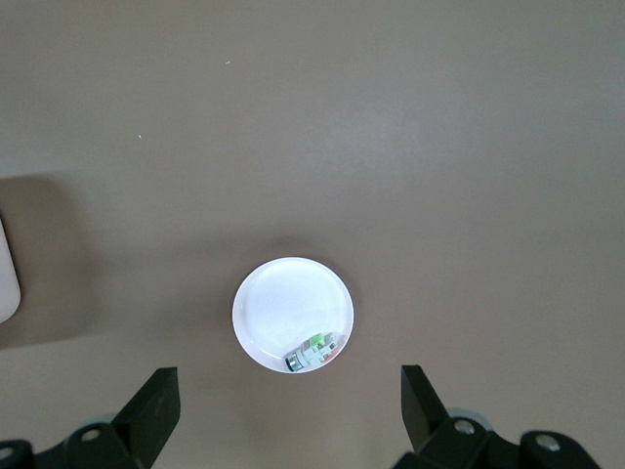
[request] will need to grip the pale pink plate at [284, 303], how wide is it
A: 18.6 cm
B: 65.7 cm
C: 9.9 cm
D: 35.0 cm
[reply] A: 18.6 cm
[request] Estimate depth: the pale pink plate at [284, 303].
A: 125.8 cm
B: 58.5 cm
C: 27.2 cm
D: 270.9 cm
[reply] B: 58.5 cm
